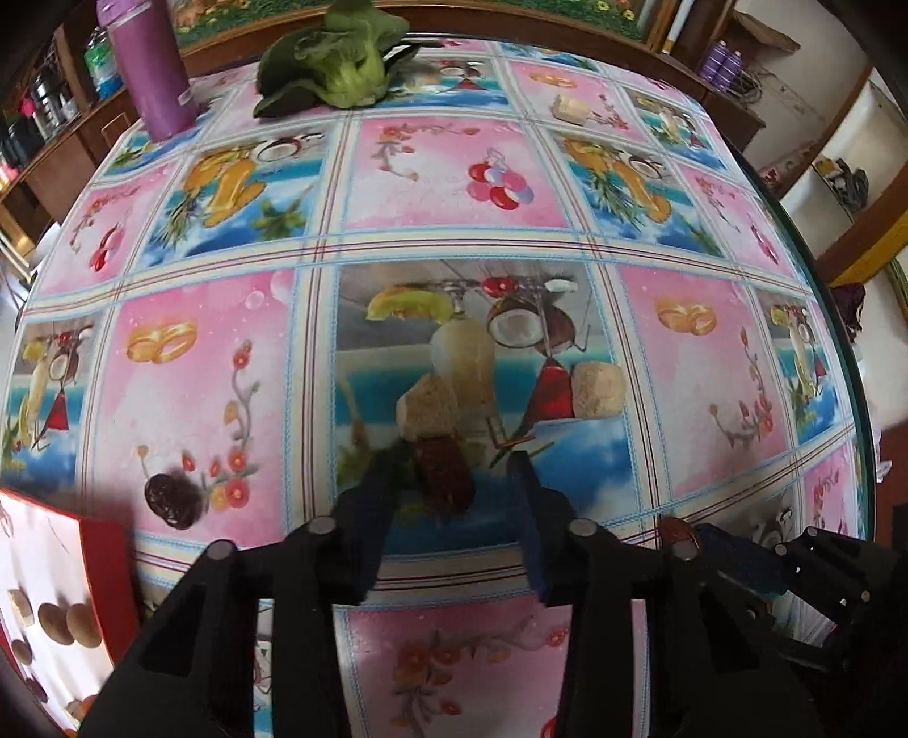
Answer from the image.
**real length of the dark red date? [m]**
0.030 meters

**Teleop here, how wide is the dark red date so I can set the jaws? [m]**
0.021 meters

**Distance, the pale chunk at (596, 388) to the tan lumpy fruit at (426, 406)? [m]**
0.067 meters

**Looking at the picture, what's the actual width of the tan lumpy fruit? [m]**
0.023 meters

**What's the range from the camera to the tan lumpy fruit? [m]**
0.136 meters

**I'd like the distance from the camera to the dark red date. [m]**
0.128 meters

